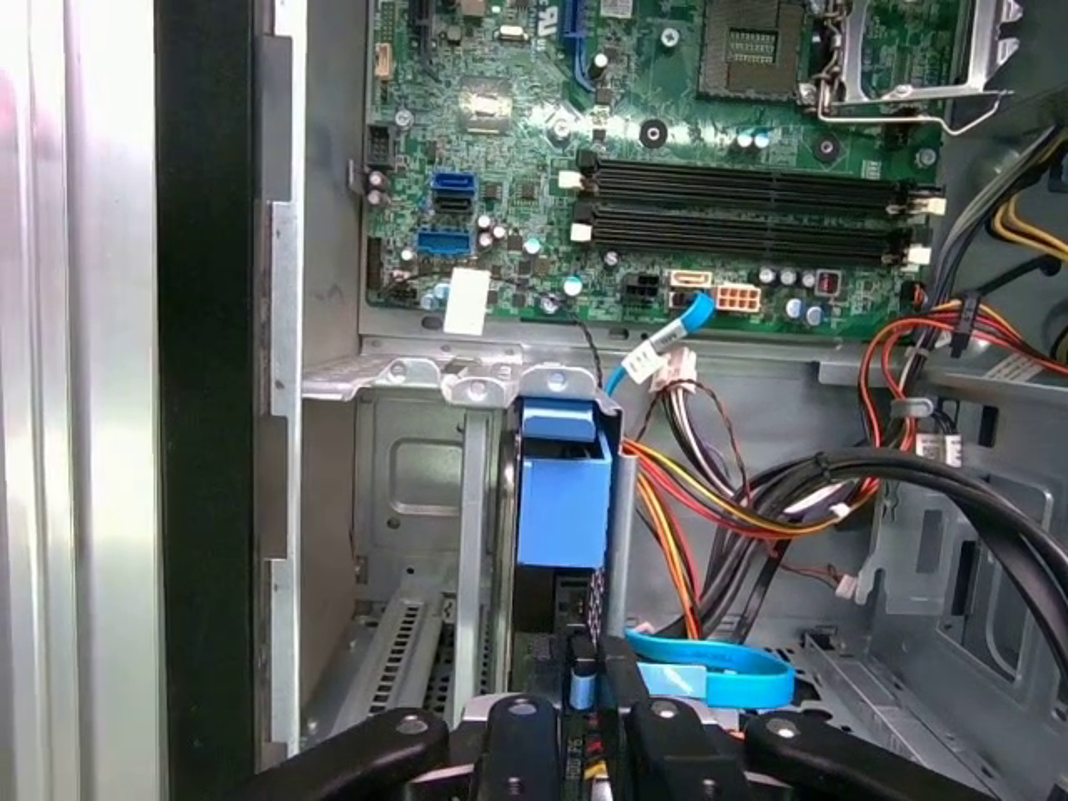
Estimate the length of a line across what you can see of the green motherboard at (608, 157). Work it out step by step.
Actual size ≈ 24.5 cm
Edges: (368, 144), (934, 175)
Apparent size = √((934 − 368)² + (175 − 144)²) = 567 px
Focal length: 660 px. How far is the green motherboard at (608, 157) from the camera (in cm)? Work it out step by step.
Distance from the camera = focal length × actual size / apparent size = 660 × 24.5 / 567 = 28.5 cm
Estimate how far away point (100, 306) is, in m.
0.303
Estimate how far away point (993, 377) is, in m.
0.266
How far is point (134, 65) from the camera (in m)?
0.287
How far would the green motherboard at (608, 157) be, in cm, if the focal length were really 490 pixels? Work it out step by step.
Distance from the camera = focal length × actual size / apparent size = 490 × 24.5 / 567 = 21.2 cm
